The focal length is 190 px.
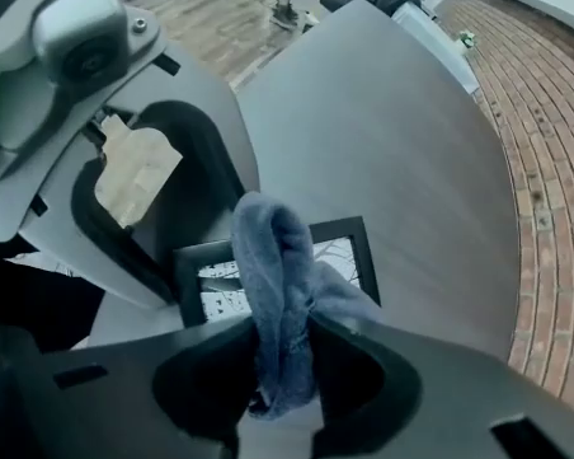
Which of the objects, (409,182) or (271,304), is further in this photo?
(409,182)

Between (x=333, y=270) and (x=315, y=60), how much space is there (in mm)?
258

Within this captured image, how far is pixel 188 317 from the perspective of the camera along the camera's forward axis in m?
0.115

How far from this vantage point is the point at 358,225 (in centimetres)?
16.3

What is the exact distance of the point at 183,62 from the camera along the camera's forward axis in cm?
6.2

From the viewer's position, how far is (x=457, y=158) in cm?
27.9

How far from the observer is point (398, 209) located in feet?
0.643

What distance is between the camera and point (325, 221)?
0.163 meters

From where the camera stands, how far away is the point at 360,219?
0.538 ft

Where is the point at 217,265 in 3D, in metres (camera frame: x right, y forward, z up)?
(-0.047, 0.126, -0.024)

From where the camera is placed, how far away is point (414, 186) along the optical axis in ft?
0.699

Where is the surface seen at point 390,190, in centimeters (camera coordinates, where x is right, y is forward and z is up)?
(11.6, 19.6, 4.3)

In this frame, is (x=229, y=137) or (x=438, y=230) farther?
(x=438, y=230)

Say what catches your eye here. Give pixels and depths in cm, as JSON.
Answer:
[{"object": "bunched blue cloth", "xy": [274, 268], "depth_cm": 10.2}]

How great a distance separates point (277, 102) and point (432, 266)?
10.16 inches

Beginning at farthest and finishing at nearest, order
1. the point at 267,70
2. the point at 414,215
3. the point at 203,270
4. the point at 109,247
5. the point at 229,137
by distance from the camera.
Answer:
the point at 414,215
the point at 267,70
the point at 203,270
the point at 229,137
the point at 109,247

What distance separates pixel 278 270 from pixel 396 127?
25.5 centimetres

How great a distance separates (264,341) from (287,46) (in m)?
0.307
